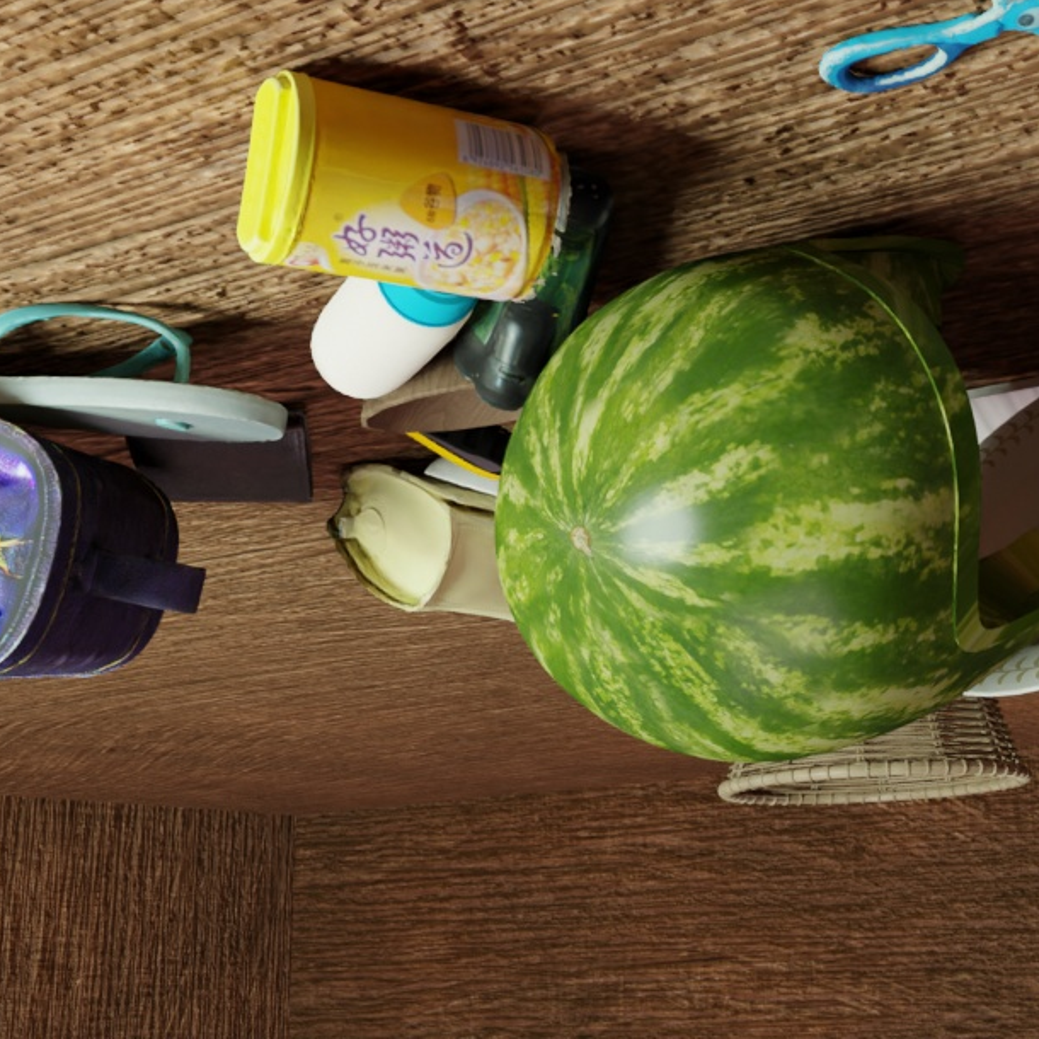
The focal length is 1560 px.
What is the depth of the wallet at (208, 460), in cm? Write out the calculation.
Edges: (134, 466), (309, 434)
Real span: about 10.4 cm
Span in the image = sqrt((309 - 134)^2 + (466 - 434)^2) = 178 px
Distance from the camera = focal length * real span / span in the image = 1560 * 10.4 / 178 = 91.1 cm
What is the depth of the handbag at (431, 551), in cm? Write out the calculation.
Edges: (328, 524), (499, 577)
Real span: about 11.4 cm
Span in the image = sqrt((499 - 328)^2 + (577 - 524)^2) = 179 px
Distance from the camera = focal length * real span / span in the image = 1560 * 11.4 / 179 = 99.4 cm
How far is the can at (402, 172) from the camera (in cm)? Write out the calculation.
Edges: (246, 159), (565, 212)
Real span: about 11.6 cm
Span in the image = sqrt((565 - 246)^2 + (212 - 159)^2) = 323 px
Distance from the camera = focal length * real span / span in the image = 1560 * 11.6 / 323 = 56.0 cm
